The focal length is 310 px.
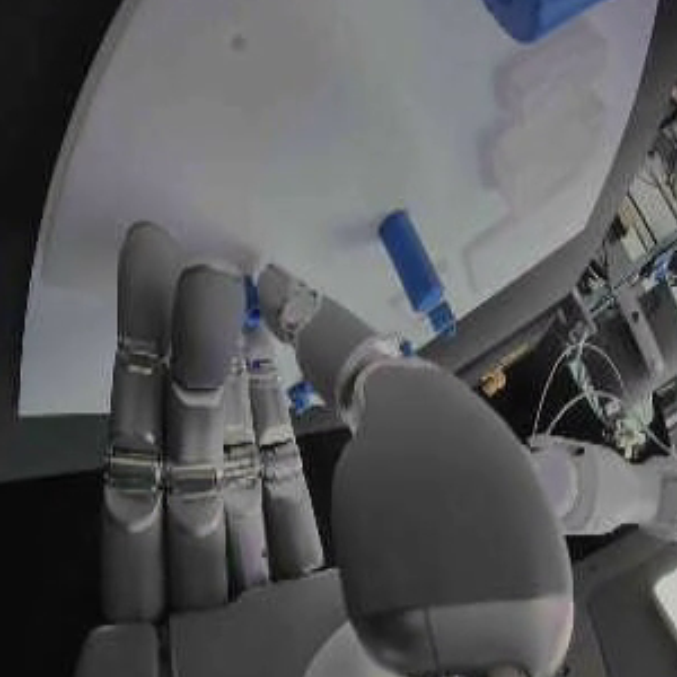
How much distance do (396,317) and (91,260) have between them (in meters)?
0.238

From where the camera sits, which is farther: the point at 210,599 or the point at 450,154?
the point at 450,154

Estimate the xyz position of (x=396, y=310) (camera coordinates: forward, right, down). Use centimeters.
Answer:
(26.8, 5.1, -2.1)

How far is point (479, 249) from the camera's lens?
0.243m

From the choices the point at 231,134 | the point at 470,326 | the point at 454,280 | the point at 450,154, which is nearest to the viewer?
the point at 231,134

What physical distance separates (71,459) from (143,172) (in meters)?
0.283

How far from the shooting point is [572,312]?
1.214 meters

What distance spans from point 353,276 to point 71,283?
0.497 feet

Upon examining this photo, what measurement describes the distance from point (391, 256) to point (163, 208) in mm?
99

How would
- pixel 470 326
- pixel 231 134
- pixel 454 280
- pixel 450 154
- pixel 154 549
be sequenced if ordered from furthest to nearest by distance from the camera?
pixel 470 326
pixel 454 280
pixel 450 154
pixel 231 134
pixel 154 549

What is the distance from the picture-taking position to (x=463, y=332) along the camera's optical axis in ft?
1.554

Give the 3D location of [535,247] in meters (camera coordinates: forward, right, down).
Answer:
(0.291, 0.213, -0.086)

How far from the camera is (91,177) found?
69 mm

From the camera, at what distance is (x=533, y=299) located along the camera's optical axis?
1.718 ft

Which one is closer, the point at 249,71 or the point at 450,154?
the point at 249,71

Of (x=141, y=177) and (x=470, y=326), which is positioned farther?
(x=470, y=326)

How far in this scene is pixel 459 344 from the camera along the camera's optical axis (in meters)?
0.527

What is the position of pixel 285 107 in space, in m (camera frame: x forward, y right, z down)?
(0.089, -0.016, -0.061)

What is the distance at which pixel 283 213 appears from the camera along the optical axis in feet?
0.410

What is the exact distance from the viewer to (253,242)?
129 millimetres

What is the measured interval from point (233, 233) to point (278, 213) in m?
0.020

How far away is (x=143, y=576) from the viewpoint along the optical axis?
6.2 cm

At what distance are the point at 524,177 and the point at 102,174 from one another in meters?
0.230
